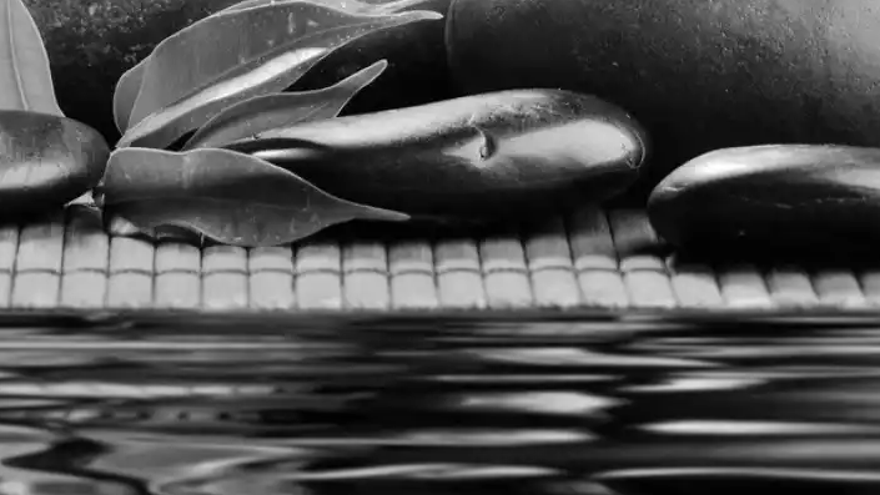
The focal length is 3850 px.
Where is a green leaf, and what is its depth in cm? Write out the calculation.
Location: (256, 43)
Edges: (141, 77), (436, 14)
Span in pixels = √((436 − 141)² + (77 − 14)²) = 302 px
Physical span ≈ 4.2 cm
Distance from the camera = focal length × physical span ÷ span in pixels = 3850 × 4.2 ÷ 302 = 53.5 cm
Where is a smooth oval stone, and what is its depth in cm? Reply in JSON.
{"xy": [858, 16], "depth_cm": 52.9}
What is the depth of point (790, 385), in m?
0.459
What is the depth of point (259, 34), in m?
0.536
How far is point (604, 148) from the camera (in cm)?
51.0
